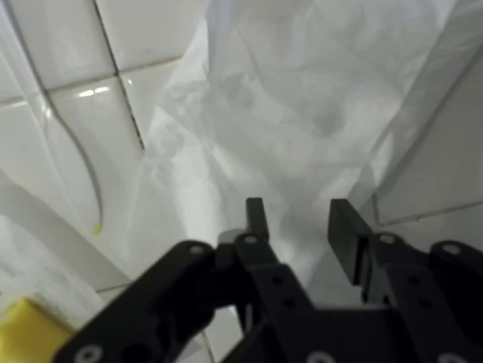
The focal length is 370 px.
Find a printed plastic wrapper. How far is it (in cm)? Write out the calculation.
Location: (310, 83)
Endpoints: (191, 42), (381, 181)
Apparent size = √((381 − 191)² + (181 − 42)²) = 235 px
True size ≈ 11.7 cm
Depth = focal length × true size ÷ apparent size = 370 × 11.7 ÷ 235 = 18.4 cm
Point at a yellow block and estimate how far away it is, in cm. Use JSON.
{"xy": [27, 336], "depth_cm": 19.6}
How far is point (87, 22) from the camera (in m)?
0.17
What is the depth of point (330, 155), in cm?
18.1
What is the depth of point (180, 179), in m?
0.19
